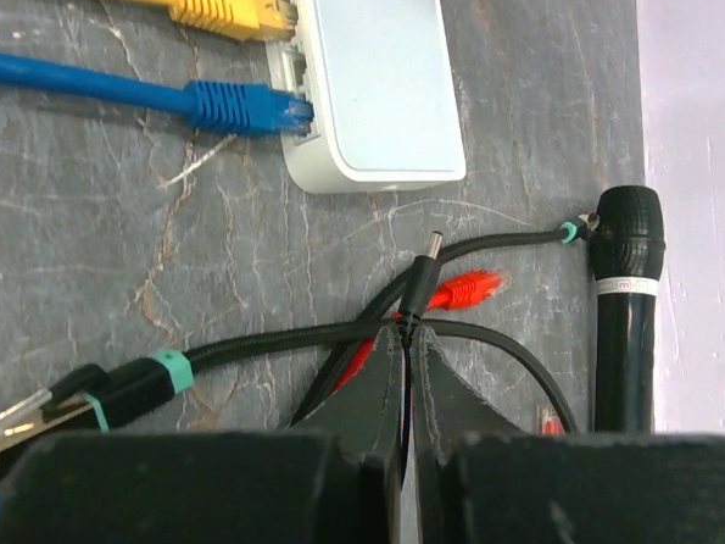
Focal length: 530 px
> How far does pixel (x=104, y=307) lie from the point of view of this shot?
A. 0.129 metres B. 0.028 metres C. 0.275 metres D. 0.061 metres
A
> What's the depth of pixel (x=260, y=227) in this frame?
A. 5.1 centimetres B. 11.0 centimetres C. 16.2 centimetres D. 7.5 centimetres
C
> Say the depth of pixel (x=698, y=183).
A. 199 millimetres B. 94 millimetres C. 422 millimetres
C
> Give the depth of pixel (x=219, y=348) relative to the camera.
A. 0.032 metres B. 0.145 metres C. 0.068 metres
B
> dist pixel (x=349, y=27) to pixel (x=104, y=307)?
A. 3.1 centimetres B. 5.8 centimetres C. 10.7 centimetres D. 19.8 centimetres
C
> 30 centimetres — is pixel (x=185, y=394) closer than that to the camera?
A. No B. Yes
B
